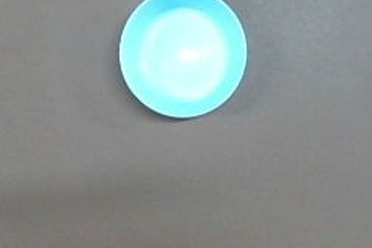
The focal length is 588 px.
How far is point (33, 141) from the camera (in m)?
0.614
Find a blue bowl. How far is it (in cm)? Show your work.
Pixel: (182, 53)
Edges: (118, 53), (246, 53)
Apparent size = 246 − 118 = 128 px
Physical size ≈ 12.6 cm
Distance = focal length × physical size / apparent size = 588 × 12.6 / 128 = 57.9 cm
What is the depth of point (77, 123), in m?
0.609
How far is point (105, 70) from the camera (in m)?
0.598
